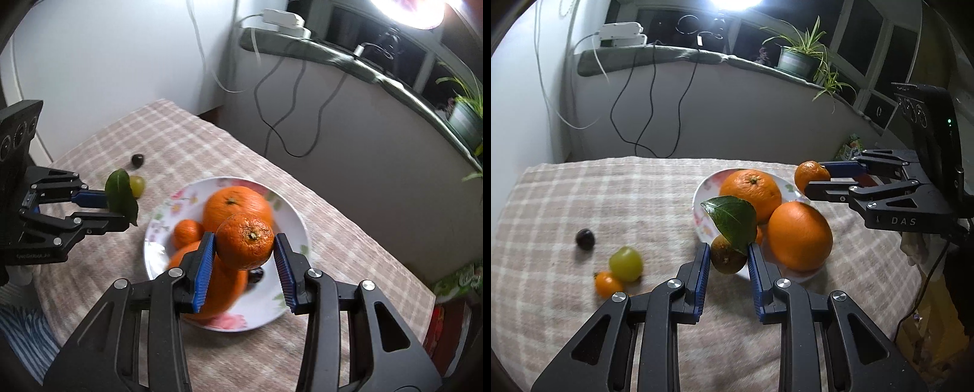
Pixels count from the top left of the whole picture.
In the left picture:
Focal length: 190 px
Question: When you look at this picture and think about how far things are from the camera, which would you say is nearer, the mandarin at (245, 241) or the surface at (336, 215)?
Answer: The mandarin at (245, 241).

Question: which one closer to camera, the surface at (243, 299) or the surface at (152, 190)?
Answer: The surface at (243, 299).

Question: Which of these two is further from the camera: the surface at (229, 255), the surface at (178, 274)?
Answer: The surface at (229, 255).

